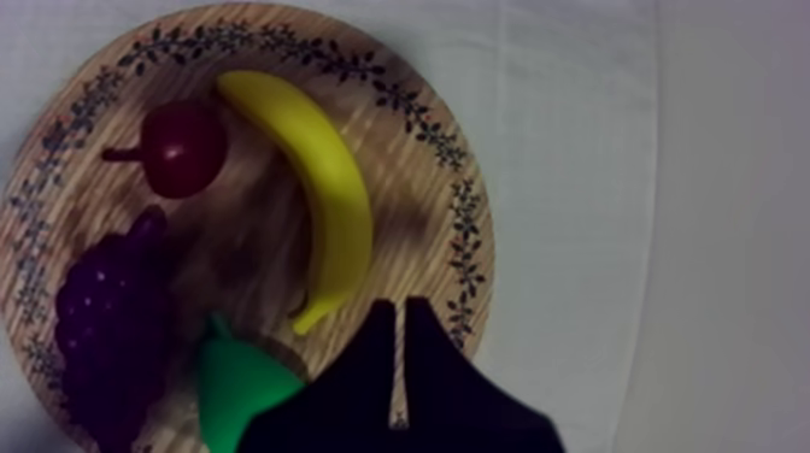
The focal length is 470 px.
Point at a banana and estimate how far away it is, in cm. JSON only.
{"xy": [271, 103], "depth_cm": 22.2}
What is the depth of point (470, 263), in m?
0.303
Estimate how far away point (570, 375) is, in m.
0.377
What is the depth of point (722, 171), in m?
0.354
